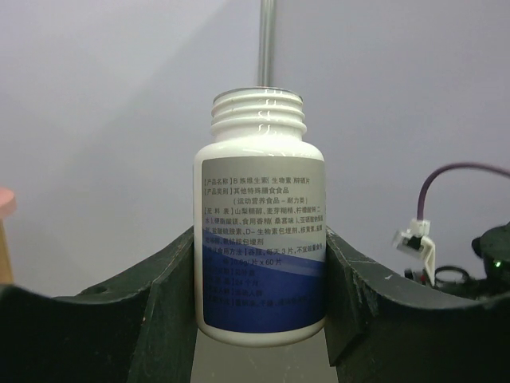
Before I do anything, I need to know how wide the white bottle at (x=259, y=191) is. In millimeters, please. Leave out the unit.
46
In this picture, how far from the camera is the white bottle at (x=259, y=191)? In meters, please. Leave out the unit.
0.097
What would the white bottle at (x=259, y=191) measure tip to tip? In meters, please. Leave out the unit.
0.084
